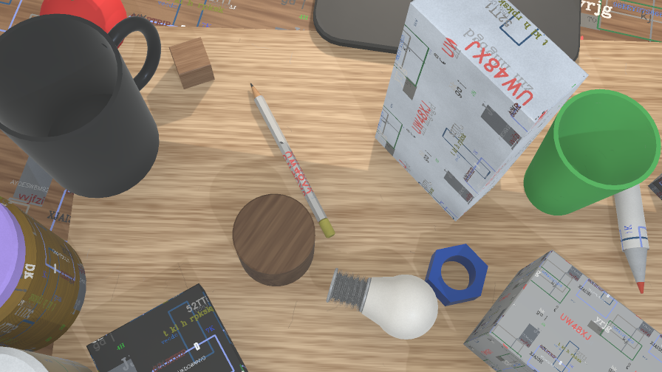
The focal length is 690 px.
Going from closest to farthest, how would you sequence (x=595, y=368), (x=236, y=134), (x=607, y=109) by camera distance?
(x=595, y=368) < (x=607, y=109) < (x=236, y=134)

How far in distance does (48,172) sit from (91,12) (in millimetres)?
121

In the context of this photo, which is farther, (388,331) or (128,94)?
(388,331)

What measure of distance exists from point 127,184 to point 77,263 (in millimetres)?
69

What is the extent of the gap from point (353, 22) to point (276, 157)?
12.9cm

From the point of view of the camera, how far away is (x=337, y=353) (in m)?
0.493

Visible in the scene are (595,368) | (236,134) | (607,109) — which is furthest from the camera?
(236,134)

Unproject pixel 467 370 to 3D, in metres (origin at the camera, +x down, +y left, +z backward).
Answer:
(0.131, -0.097, -0.493)

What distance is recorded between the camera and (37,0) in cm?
57.2

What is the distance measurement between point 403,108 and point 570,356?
0.616ft

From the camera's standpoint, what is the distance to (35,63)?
1.550 feet

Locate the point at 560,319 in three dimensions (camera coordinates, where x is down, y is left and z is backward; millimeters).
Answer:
(83, -143, -432)

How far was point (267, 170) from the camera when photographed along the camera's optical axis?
533 millimetres

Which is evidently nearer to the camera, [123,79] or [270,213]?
[123,79]

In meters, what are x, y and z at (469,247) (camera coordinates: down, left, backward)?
(0.044, -0.100, -0.500)

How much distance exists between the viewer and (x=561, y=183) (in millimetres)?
462

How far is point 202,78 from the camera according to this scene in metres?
0.546

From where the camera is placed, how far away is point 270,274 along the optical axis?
0.459 meters

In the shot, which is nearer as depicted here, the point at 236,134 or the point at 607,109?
the point at 607,109

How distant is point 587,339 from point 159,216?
1.013 ft

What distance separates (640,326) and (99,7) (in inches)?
16.96

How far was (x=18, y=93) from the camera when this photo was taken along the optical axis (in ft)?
1.554

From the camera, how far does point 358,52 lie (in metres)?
0.568
